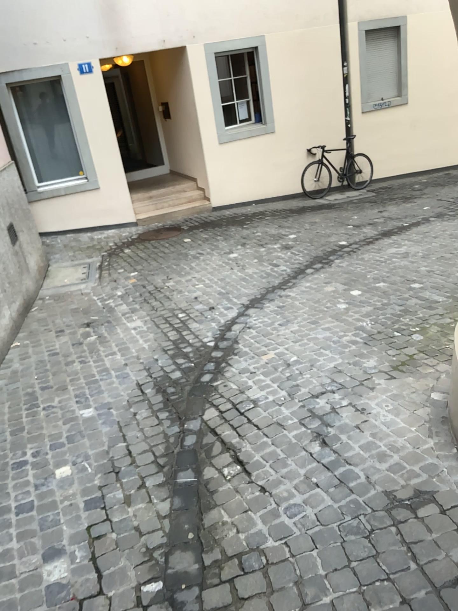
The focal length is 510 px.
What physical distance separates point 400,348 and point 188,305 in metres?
2.11

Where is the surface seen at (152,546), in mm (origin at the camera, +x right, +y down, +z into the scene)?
(-313, 1031, 2133)

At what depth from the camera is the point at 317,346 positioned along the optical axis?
12.0ft

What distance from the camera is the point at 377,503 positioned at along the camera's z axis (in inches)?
83.1

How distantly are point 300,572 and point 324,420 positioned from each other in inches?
38.8

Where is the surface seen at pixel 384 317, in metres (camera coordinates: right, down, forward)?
(1.24, 0.15, 4.07)

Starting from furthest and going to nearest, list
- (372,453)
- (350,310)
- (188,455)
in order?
(350,310) > (188,455) > (372,453)

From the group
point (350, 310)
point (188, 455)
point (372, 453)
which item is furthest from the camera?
point (350, 310)

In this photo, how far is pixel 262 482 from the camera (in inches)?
93.8

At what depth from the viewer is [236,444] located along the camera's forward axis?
2.71 metres

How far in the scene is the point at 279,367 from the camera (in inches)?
136

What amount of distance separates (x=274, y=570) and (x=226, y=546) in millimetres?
240

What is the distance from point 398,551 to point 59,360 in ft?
9.75

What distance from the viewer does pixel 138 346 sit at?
415cm

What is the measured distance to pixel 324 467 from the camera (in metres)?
2.38

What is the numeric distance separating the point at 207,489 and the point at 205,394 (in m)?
0.92

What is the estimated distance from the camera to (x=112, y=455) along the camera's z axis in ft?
9.14

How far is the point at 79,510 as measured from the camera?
2393 millimetres

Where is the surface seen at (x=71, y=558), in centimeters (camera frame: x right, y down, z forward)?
(-65, 108, 213)

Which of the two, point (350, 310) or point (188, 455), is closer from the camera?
point (188, 455)

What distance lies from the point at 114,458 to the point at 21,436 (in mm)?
700
